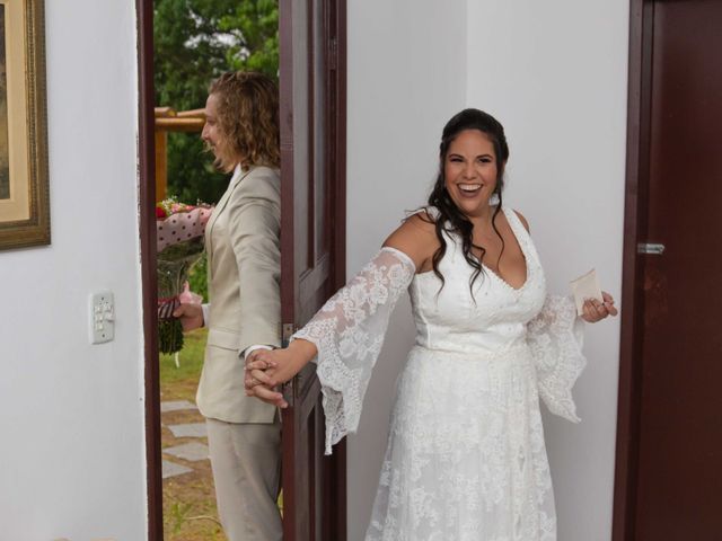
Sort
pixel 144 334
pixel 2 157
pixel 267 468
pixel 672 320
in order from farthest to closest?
1. pixel 672 320
2. pixel 267 468
3. pixel 144 334
4. pixel 2 157

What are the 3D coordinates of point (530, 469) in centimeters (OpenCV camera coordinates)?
(45, 53, 268)

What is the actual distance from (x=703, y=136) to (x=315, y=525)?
5.88ft

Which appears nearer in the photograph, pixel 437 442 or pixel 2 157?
pixel 2 157

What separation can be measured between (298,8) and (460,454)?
117 cm

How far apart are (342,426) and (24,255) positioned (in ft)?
2.74

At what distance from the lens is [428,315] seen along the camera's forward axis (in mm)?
2584

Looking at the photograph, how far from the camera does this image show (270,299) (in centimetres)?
253

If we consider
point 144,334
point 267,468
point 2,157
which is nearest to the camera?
point 2,157

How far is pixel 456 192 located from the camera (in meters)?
2.62

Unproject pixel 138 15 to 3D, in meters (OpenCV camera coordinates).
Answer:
(-0.52, -0.59, 2.36)

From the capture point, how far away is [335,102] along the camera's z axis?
2902 mm

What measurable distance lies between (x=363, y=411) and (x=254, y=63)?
4721 millimetres

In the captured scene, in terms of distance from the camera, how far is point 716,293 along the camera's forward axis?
3379 mm

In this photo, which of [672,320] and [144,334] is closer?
[144,334]

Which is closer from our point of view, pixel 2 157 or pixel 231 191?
pixel 2 157

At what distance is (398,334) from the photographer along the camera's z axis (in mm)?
3342

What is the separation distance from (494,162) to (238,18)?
5.37 metres

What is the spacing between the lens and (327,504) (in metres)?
3.06

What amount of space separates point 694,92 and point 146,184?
1.91m

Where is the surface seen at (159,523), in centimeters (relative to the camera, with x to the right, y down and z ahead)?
(-50, 63, 254)

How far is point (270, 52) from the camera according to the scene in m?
7.45

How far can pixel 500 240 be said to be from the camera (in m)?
2.70
